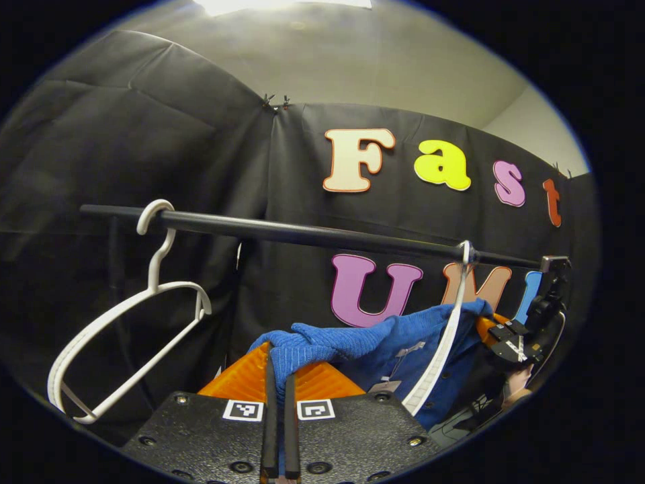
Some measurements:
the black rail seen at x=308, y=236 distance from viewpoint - 16.6 cm
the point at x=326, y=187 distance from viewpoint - 77.5 cm
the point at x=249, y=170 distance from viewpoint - 76.8 cm
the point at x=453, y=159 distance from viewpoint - 65.0 cm
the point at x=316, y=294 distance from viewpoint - 74.1 cm
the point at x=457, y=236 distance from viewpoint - 63.0 cm
